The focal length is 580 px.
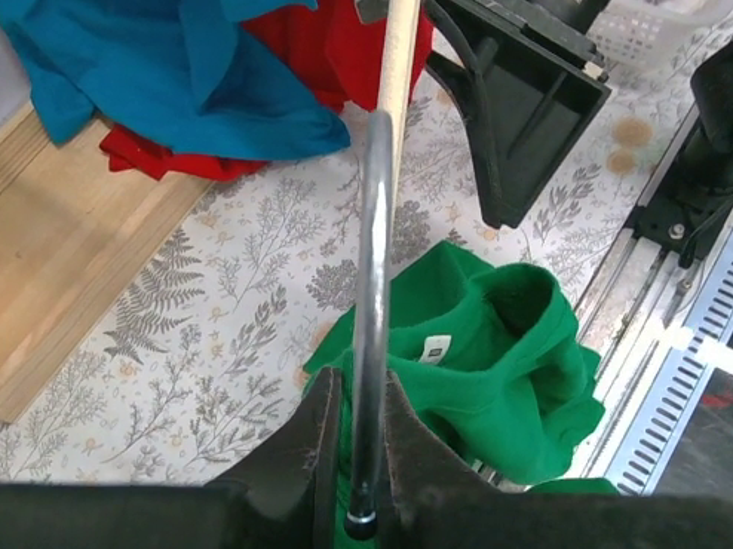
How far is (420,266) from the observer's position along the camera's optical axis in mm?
564

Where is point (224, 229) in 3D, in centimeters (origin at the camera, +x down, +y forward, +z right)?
(-4.9, 63.9, -15.6)

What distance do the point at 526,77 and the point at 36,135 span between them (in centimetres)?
63.0

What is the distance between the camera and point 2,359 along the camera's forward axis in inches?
23.64

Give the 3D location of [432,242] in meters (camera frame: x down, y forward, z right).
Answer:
(-0.032, 0.601, 0.068)

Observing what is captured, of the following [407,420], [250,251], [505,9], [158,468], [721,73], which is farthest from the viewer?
[250,251]

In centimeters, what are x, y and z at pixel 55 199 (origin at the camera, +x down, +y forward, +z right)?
(-8.8, 67.9, -36.5)

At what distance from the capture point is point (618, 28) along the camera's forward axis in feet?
2.05

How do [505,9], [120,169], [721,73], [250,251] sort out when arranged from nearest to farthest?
[505,9]
[721,73]
[250,251]
[120,169]

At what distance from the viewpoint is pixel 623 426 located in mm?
502

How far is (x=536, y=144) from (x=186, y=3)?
445 mm

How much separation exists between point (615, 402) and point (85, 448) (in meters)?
0.51

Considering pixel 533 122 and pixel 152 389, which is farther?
pixel 152 389

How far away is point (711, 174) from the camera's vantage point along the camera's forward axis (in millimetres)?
544

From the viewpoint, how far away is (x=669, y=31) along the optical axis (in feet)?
1.94

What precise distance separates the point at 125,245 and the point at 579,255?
0.46 m

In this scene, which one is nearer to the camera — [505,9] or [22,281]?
[505,9]

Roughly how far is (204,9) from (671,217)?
1.636ft

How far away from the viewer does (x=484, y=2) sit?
281mm

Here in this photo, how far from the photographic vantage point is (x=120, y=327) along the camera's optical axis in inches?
23.80

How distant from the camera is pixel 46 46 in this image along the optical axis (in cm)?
66.5

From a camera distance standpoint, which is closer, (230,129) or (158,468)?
(158,468)

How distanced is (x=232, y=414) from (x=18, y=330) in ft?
0.86
